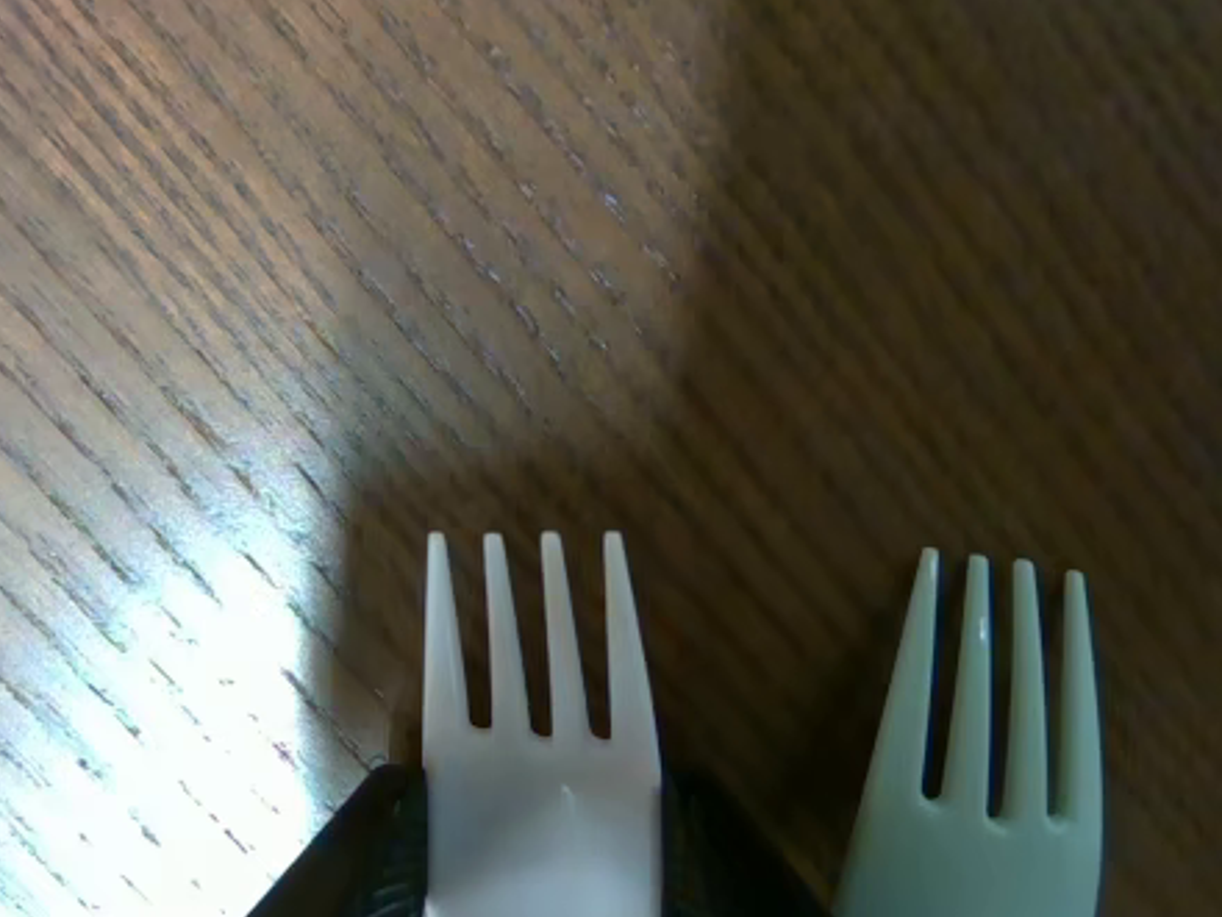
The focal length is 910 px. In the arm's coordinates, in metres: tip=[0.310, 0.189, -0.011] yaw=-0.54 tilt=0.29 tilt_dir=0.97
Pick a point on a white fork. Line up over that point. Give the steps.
White fork: at (545, 801)
Spot straight below the gripper: (515, 816)
Offset right in the picture ≈ 0.003 m
Offset up in the picture ≈ 0.002 m
Picture right, in the arm's axes = (cos(yaw), sin(yaw)) = (cos(-0.54), sin(-0.54)) = (0.858, -0.514)
Picture up, in the arm's axes = (-sin(yaw), cos(yaw)) = (0.514, 0.858)
Move = offset right × picture right + offset up × picture up = 0.003 × (0.858, -0.514) + 0.002 × (0.514, 0.858) = (0.004, 0.000) m
New position = tip + move = (0.310, 0.189) + (0.004, 0.000) = (0.314, 0.189) m
Distance to move = √(0.004² + 0.000²) = 0.004 m
Lined up before moving (within 0.02 m)? 0.004 < 0.02, so yes
